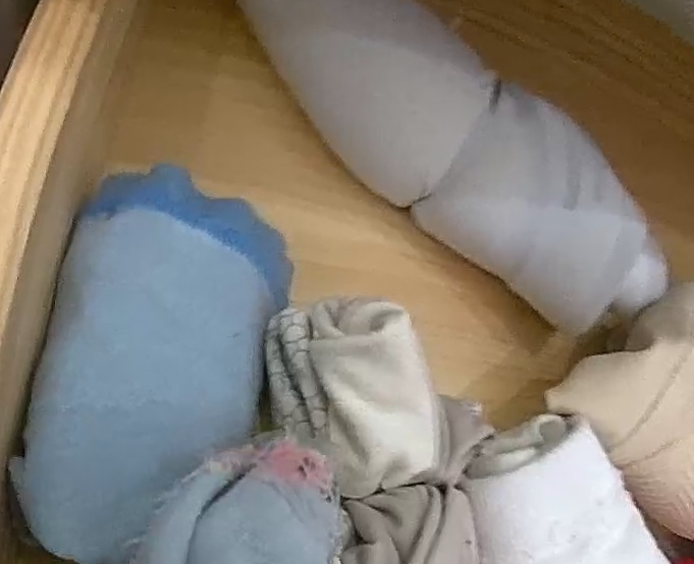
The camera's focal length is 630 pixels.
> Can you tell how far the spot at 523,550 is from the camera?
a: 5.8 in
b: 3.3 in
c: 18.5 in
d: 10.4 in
a
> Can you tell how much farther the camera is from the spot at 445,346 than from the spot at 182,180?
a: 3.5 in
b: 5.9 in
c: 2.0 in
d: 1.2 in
c
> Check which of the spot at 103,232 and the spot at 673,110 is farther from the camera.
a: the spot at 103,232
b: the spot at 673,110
b
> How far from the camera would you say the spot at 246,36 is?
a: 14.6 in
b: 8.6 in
b
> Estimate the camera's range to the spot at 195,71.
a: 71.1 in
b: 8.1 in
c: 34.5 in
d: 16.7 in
b
